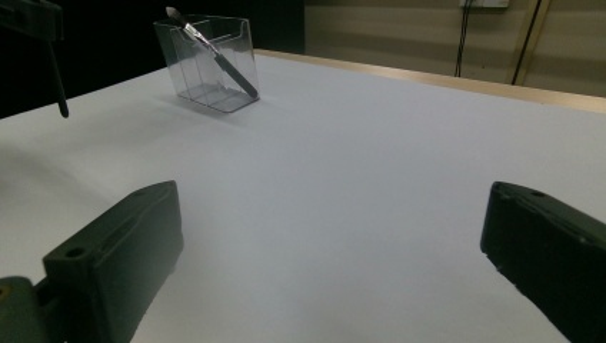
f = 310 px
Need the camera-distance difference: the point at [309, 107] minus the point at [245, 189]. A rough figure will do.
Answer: about 121 millimeters
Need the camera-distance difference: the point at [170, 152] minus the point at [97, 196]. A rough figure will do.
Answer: about 52 millimeters
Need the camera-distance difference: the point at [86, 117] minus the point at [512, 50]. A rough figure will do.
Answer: about -793 millimeters
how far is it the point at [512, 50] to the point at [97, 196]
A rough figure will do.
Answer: about 1467 millimeters
